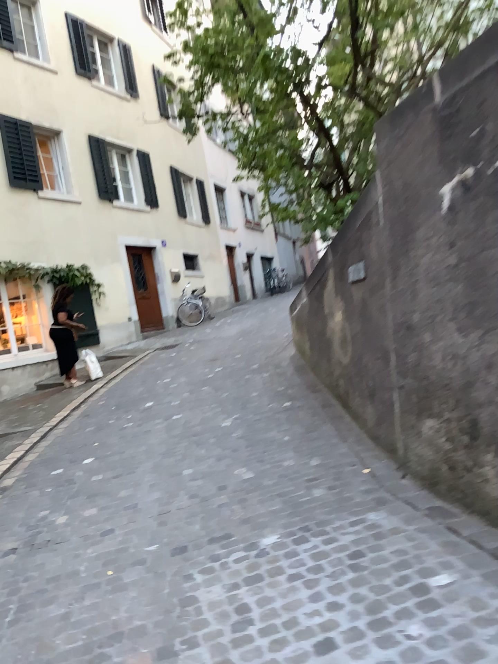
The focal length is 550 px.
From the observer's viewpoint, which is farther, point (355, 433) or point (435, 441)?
point (355, 433)

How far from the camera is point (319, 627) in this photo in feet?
6.84

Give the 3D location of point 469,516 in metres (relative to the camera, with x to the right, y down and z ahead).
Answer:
(1.06, 0.91, 2.64)

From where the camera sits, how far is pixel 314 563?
8.33 feet

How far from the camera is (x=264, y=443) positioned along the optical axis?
14.6 feet

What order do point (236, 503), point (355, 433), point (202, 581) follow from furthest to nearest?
point (355, 433) → point (236, 503) → point (202, 581)

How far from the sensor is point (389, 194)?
10.6ft

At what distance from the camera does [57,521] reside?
374 cm

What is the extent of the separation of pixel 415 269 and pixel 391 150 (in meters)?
0.70

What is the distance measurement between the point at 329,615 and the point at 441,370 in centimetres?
133

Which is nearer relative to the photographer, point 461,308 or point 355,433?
point 461,308

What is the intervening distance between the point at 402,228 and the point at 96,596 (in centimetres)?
250

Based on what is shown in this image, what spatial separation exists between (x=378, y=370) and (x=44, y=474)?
3.11 metres

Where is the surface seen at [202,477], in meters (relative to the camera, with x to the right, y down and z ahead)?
(-0.33, 1.10, 3.97)

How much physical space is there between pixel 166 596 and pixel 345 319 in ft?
8.82

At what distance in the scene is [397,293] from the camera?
10.8 feet

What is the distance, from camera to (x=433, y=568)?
7.57ft

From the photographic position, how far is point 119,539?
10.6 ft

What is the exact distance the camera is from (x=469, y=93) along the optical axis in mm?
2447

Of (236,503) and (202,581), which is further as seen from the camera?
(236,503)

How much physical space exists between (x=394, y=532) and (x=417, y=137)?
6.55ft

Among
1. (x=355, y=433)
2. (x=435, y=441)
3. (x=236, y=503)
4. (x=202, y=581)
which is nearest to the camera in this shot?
(x=202, y=581)

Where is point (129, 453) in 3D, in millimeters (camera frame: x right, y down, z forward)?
(-1046, 1144, 4887)
